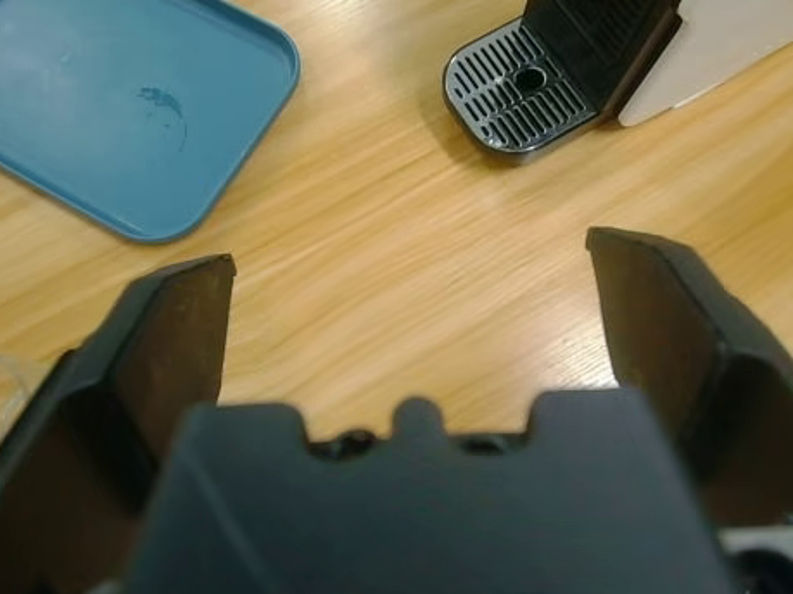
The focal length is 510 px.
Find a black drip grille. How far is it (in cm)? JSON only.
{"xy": [508, 90], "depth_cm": 32.1}
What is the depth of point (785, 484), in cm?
6.9
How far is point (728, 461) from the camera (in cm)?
8.0
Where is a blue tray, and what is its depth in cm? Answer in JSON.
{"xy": [83, 68], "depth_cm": 34.2}
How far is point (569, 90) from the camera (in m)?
0.318
